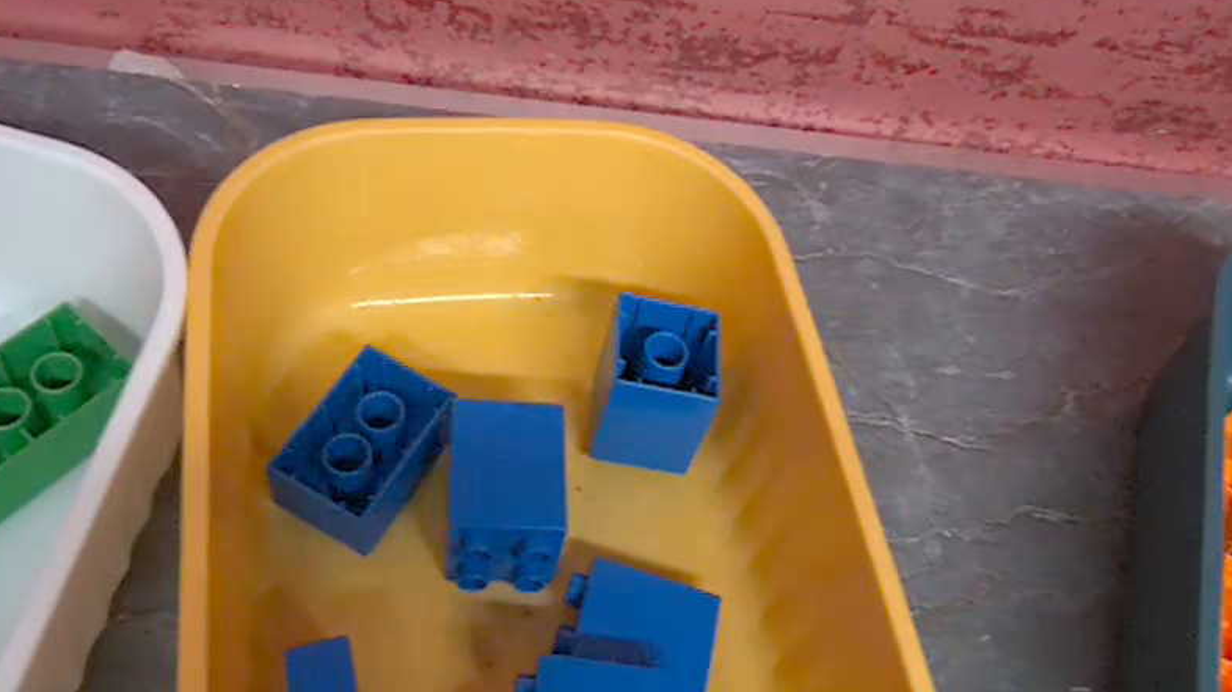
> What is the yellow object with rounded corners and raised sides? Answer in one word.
Tray
> the blue legos at (506, 493), width
3.1 cm
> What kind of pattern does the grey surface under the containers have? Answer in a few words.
Marble-like pale veins
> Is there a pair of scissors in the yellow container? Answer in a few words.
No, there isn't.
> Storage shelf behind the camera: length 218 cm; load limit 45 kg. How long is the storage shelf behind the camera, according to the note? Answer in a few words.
218 cm
